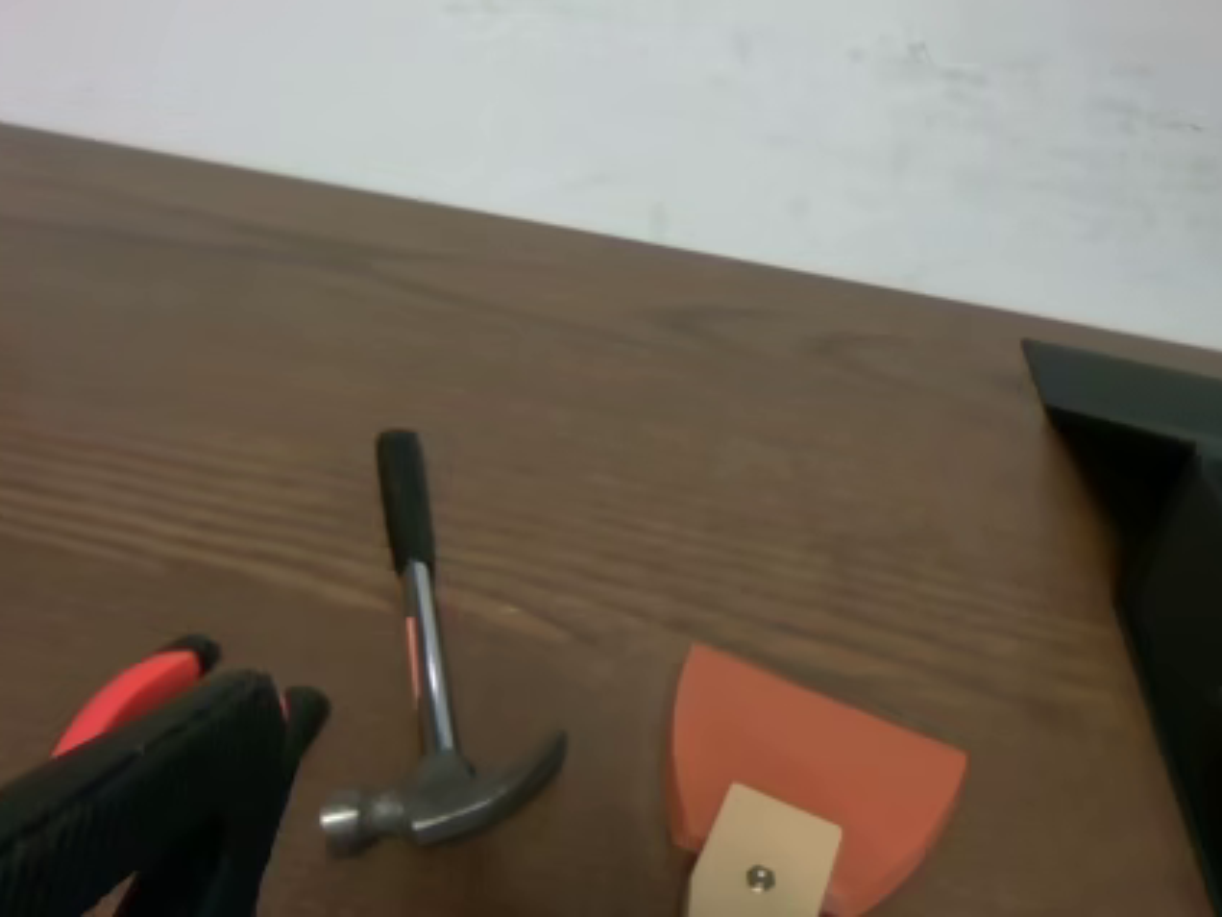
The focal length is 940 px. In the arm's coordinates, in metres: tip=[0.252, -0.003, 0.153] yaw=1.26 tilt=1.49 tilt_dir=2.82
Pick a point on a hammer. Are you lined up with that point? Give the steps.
Hammer: at (448, 803)
Going straight down, the gripper lands: below the image
Gap right in the image ≈ -0.053 m
Gap up in the image ≈ 0.092 m
Image right, in the arm's axes = (cos(yaw), sin(yaw)) = (cos(1.26), sin(1.26)) = (0.306, 0.952)
Image up, in the arm's axes = (-sin(yaw), cos(yaw)) = (-0.952, 0.306)
Move = gap right × image right + gap up × image up = -0.053 × (0.306, 0.952) + 0.092 × (-0.952, 0.306) = (-0.104, -0.022) m
Target = tip + move = (0.252, -0.003) + (-0.104, -0.022) = (0.148, -0.025) m
Distance to move = √((-0.104)² + (-0.022)²) = 0.106 m
Lined up (within 0.02 m)? 0.106 ≥ 0.02, so no
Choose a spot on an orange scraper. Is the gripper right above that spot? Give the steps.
Orange scraper: at (814, 788)
Going straight down, the gripper lands: below the image
Gap right in the image ≈ 0.048 m
Gap up in the image ≈ 0.112 m
Image right, in the arm's axes = (cos(yaw), sin(yaw)) = (cos(1.26), sin(1.26)) = (0.306, 0.952)
Image up, in the arm's axes = (-sin(yaw), cos(yaw)) = (-0.952, 0.306)
Move = gap right × image right + gap up × image up = 0.048 × (0.306, 0.952) + 0.112 × (-0.952, 0.306) = (-0.092, 0.080) m
Target = tip + move = (0.252, -0.003) + (-0.092, 0.080) = (0.160, 0.077) m
Distance to move = √((-0.092)² + 0.080²) = 0.122 m
Lined up (within 0.02 m)? 0.122 ≥ 0.02, so no
